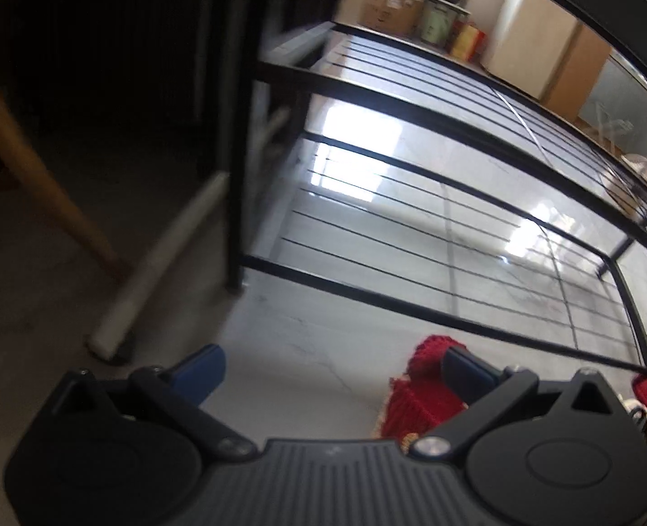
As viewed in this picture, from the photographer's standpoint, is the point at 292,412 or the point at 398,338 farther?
the point at 398,338

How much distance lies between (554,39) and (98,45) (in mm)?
2635

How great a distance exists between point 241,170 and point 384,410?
0.26 metres

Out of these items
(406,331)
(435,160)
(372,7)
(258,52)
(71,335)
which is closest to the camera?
(258,52)

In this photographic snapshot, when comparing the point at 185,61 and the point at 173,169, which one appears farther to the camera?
the point at 173,169

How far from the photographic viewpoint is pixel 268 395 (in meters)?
0.31

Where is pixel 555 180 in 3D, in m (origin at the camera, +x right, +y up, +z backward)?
(0.179, 0.065, -0.210)

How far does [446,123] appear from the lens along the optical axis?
0.20m

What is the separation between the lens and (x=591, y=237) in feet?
2.37

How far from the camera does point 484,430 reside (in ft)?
0.21

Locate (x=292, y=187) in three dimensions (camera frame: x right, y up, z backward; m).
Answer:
(-0.049, 0.120, -0.523)

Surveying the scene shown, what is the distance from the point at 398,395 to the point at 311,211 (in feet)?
0.96

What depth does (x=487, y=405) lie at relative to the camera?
0.07 m

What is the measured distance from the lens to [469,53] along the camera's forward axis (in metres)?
2.09

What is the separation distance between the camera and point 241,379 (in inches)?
12.41

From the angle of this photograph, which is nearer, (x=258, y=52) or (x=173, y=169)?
(x=258, y=52)

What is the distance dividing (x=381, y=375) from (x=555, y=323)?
1.142 feet

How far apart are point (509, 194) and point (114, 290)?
0.81 metres

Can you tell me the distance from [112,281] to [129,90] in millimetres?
269

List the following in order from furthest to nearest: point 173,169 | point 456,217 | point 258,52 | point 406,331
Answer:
1. point 456,217
2. point 173,169
3. point 406,331
4. point 258,52

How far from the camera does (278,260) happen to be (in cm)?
42.3

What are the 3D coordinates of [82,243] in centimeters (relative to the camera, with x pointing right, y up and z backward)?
(-23.8, 2.0, -26.9)

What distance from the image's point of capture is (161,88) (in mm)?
363
